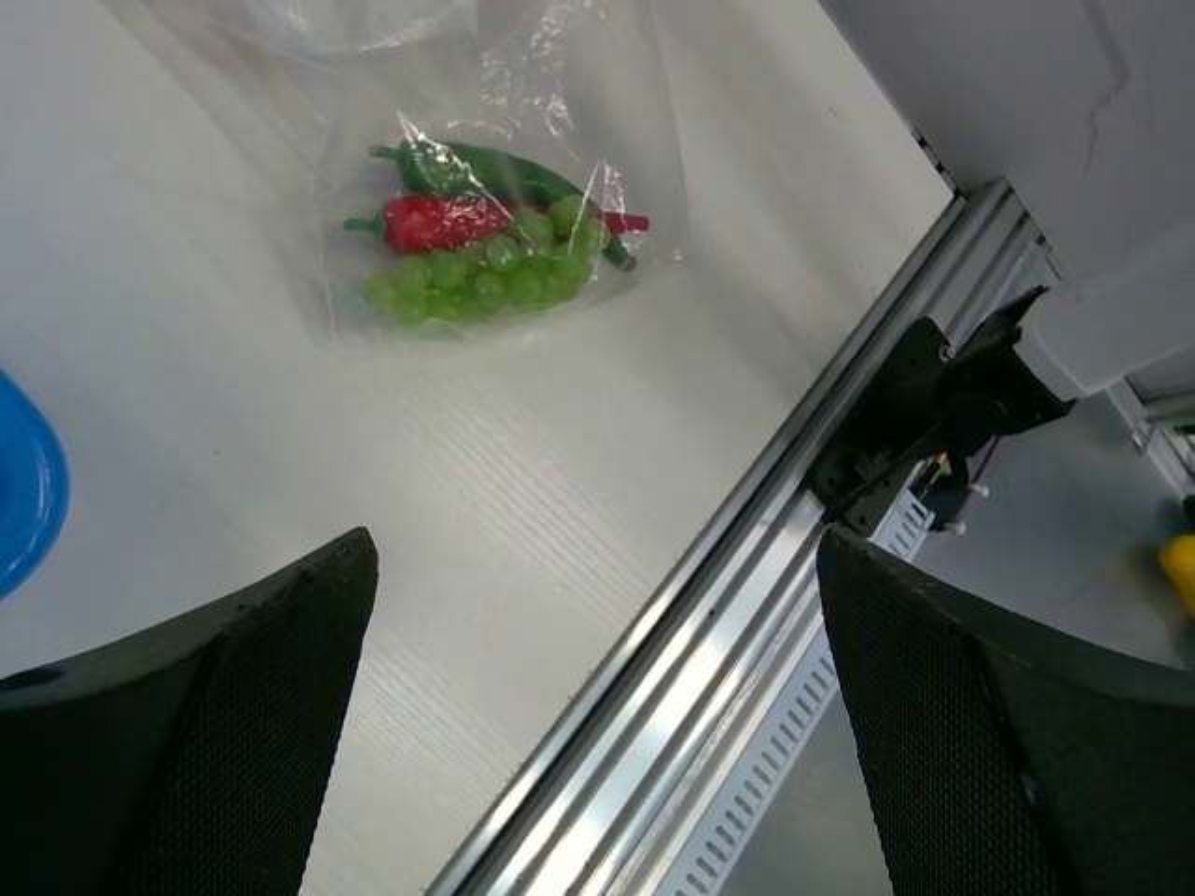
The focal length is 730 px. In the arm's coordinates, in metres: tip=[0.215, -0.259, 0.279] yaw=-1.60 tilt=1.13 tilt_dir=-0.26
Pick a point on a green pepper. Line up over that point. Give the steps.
Green pepper: pixel (441, 168)
Where the gripper would land: (377, 575)
Gap right in the image ≈ 0.023 m
Gap up in the image ≈ 0.240 m
Image right, in the arm's axes = (cos(yaw), sin(yaw)) = (cos(-1.60), sin(-1.60)) = (-0.029, -1.000)
Image up, in the arm's axes = (-sin(yaw), cos(yaw)) = (1.000, -0.029)
Move = gap right × image right + gap up × image up = 0.023 × (-0.029, -1.000) + 0.240 × (1.000, -0.029) = (0.239, -0.030) m
Target = tip + move = (0.215, -0.259) + (0.239, -0.030) = (0.454, -0.289) m
Length of the move = √(0.239² + (-0.030)²) = 0.241 m
Lined up to begin with (within 0.02 m)? 0.241 ≥ 0.02, so no
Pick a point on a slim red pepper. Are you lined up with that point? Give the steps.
Slim red pepper: pixel (413, 223)
Where the gripper would land: (377, 575)
Gap right in the image ≈ 0.006 m
Gap up in the image ≈ 0.195 m
Image right, in the arm's axes = (cos(yaw), sin(yaw)) = (cos(-1.60), sin(-1.60)) = (-0.029, -1.000)
Image up, in the arm's axes = (-sin(yaw), cos(yaw)) = (1.000, -0.029)
Move = gap right × image right + gap up × image up = 0.006 × (-0.029, -1.000) + 0.195 × (1.000, -0.029) = (0.195, -0.012) m
Target = tip + move = (0.215, -0.259) + (0.195, -0.012) = (0.410, -0.271) m
Length of the move = √(0.195² + (-0.012)²) = 0.195 m
Lined up (within 0.02 m)? 0.195 ≥ 0.02, so no
